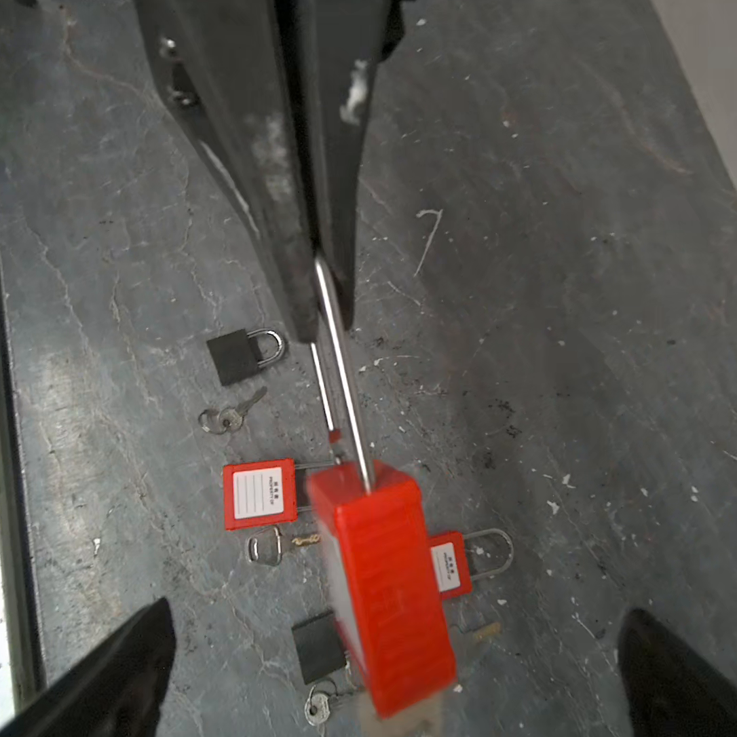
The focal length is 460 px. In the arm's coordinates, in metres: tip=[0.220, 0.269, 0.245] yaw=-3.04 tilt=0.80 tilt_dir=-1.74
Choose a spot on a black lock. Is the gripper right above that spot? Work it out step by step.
Black lock: at (237, 354)
Where the gripper would land: (383, 622)
Gap right in the image: about -0.050 m
Gap up in the image: about 0.123 m
Image right, in the arm's axes = (cos(yaw), sin(yaw)) = (cos(-3.04), sin(-3.04)) = (-0.995, -0.101)
Image up, in the arm's axes = (-sin(yaw), cos(yaw)) = (0.101, -0.995)
Move = gap right * image right + gap up * image up = -0.050 * (-0.995, -0.101) + 0.123 * (0.101, -0.995) = (0.062, -0.117) m
New position = tip + move = (0.220, 0.269) + (0.062, -0.117) = (0.282, 0.152) m
Length of the move = sqrt(0.062^2 + (-0.117)^2) = 0.132 m
Lined up (within 0.02 m)? 0.132 >= 0.02, so no
